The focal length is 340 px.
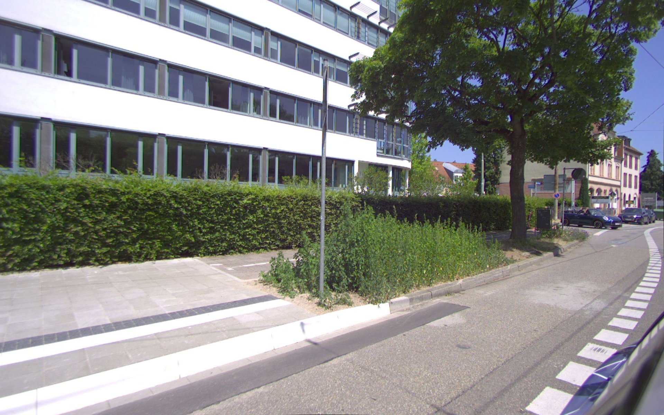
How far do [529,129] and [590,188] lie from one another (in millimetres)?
43385

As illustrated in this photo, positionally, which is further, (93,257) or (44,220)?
(93,257)

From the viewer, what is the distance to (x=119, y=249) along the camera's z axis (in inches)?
282

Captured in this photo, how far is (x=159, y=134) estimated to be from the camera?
15015mm

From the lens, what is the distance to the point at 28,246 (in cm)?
625

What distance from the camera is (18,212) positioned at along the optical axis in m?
6.09

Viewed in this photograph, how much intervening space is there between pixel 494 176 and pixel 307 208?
2170 inches

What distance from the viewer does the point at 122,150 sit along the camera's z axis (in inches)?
774

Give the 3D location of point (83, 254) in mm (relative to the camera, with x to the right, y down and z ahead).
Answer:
(-4837, 969, 6807)

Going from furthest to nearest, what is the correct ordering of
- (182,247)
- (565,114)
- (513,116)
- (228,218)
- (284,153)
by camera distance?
(284,153)
(565,114)
(513,116)
(228,218)
(182,247)

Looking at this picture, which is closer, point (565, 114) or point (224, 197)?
point (224, 197)

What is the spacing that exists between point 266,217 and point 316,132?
39.6 ft

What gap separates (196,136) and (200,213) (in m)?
8.90

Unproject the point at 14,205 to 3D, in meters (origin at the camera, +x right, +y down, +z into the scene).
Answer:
(-5.51, 0.03, 6.04)

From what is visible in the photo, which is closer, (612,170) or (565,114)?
(565,114)

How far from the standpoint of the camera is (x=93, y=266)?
6.83m

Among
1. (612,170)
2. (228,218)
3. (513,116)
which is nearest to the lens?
(228,218)

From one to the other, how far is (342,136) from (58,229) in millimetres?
17171

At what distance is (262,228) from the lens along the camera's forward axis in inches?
369

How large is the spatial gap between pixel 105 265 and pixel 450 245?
689cm

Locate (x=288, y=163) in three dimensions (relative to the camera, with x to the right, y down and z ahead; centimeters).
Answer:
(-285, -285, 2517)

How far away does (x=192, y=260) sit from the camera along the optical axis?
7.71m

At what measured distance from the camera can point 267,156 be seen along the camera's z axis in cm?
2217
